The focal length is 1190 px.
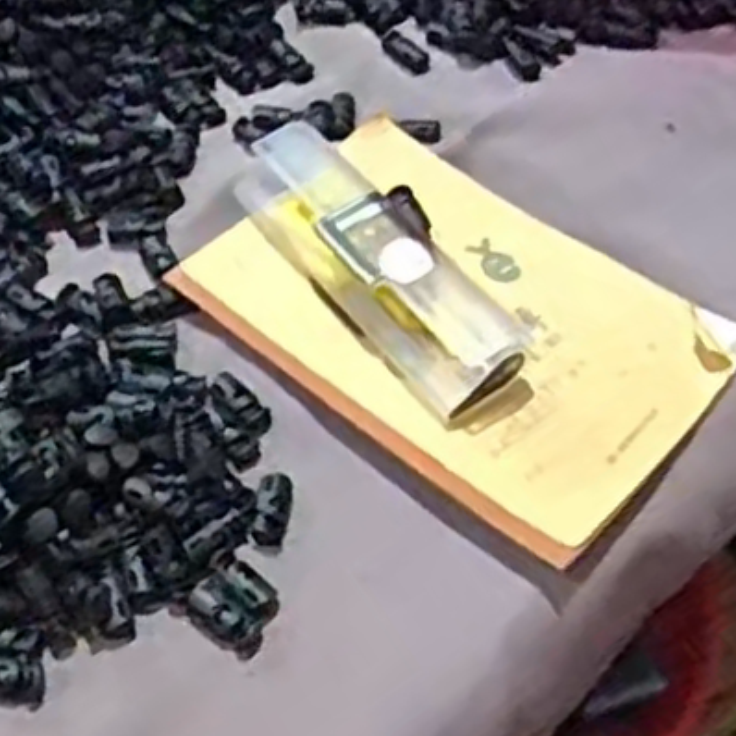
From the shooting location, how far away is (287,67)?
616 millimetres

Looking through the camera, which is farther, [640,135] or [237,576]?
[640,135]

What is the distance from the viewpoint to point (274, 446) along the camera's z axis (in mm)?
479

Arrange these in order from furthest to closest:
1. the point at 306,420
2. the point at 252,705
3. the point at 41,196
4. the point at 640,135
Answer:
1. the point at 640,135
2. the point at 41,196
3. the point at 306,420
4. the point at 252,705

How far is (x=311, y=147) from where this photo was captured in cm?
52.7

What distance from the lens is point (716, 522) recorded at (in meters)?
0.482

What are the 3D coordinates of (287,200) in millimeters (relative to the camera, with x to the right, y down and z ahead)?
(-36, -76, 529)

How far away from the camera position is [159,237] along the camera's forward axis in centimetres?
53.6

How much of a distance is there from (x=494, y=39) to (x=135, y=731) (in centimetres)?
38.4

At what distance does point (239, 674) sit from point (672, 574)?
175 mm

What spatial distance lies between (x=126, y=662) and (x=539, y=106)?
34.5 centimetres

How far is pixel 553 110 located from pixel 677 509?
226 millimetres

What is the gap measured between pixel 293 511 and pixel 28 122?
0.787 ft

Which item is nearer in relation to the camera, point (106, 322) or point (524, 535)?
point (524, 535)

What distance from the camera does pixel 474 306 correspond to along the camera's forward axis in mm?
482

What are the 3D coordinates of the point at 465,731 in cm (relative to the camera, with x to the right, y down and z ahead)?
(3.4, 12.8, 43.2)

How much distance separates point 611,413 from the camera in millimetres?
493

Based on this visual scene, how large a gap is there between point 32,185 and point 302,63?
0.163m

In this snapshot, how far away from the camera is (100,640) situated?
42.8cm

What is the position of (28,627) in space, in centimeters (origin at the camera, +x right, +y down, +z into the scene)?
(-12.0, 9.1, 41.7)

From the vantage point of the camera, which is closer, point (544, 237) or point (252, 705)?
point (252, 705)

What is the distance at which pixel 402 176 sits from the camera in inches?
21.89

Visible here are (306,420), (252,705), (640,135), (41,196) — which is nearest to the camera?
(252,705)
